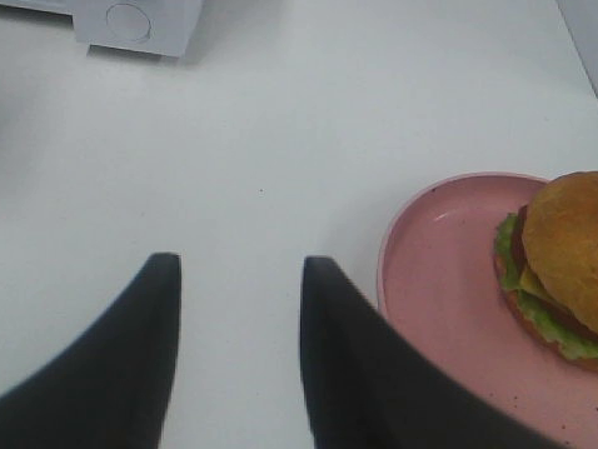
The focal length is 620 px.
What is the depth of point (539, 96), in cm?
52.9
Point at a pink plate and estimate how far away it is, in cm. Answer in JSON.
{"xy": [439, 295], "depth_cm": 38.6}
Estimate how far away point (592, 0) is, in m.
0.576
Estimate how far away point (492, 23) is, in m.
0.598
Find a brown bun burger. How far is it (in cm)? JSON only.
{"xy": [569, 255], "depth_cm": 32.8}
